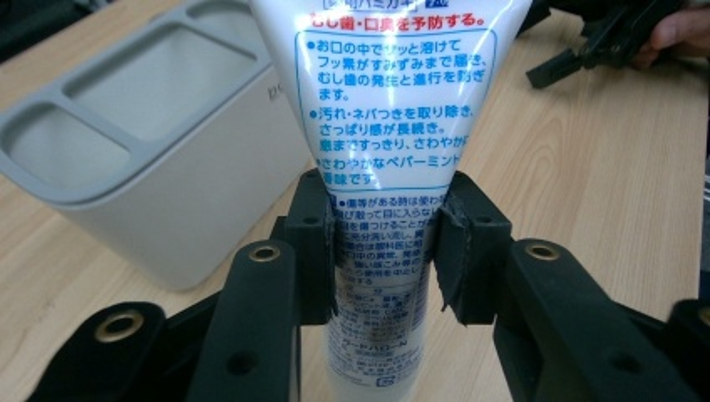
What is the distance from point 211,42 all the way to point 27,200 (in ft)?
0.63

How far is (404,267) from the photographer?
100 millimetres

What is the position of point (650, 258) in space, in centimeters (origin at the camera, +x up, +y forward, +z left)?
(-4.0, 25.1, -20.6)

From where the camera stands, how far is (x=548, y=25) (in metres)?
0.40

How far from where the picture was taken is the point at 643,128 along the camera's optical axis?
0.32 meters

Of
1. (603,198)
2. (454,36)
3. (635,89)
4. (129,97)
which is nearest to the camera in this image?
(454,36)

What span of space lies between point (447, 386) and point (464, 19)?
0.19 m

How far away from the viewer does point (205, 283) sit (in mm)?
234

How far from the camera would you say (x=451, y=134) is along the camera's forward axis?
0.09 m

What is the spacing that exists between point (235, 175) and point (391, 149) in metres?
0.14

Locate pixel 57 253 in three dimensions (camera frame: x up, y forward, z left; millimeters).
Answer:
(-35, 242, 200)

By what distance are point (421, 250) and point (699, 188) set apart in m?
0.32

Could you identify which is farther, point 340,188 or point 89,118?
point 89,118

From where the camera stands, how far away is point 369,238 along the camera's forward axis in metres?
0.10

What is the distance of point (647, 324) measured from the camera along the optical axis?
0.06 m

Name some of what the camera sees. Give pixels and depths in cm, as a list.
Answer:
- white toothpaste tube [385,126]: 8.3 cm
- pale grey box [158,168]: 14.9 cm

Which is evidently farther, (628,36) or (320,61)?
(628,36)

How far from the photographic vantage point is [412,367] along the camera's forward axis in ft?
0.43
